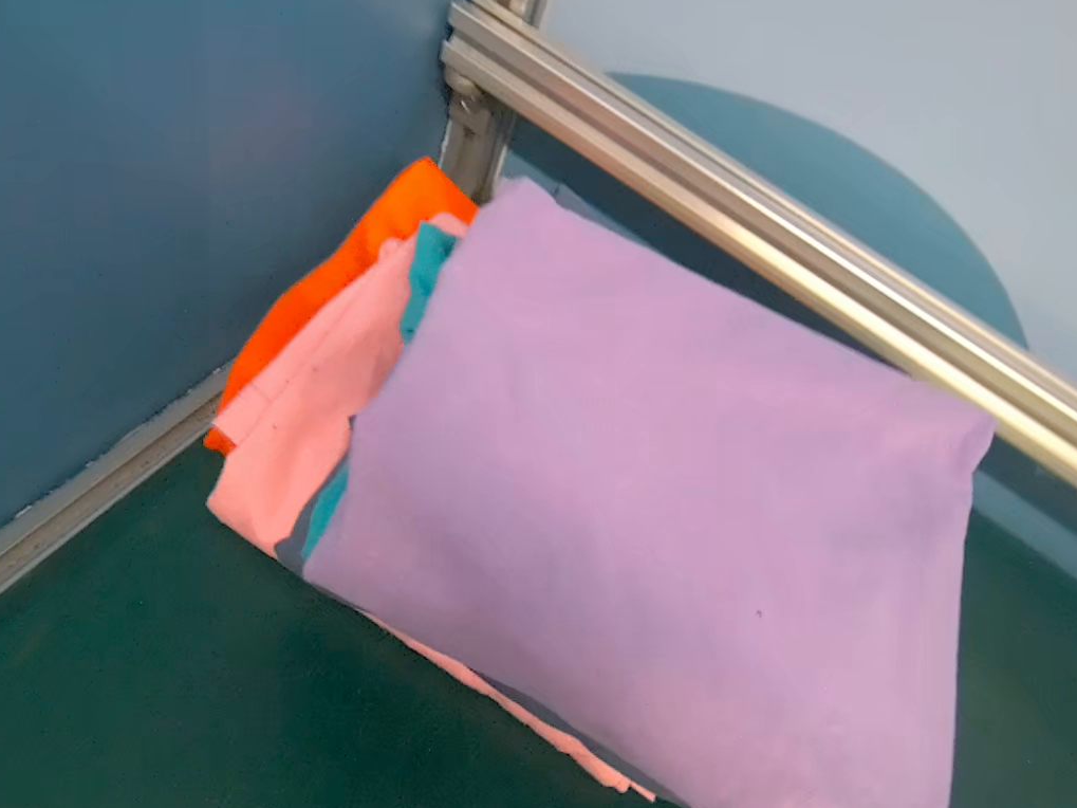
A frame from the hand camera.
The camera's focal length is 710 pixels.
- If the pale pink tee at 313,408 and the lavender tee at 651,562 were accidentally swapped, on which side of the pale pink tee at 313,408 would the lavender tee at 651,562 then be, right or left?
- Left.
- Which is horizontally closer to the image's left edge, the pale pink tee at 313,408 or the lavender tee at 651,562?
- The pale pink tee.
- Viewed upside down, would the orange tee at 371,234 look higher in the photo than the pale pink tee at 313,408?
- No.
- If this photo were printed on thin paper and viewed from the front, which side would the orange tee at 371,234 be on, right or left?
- Left.
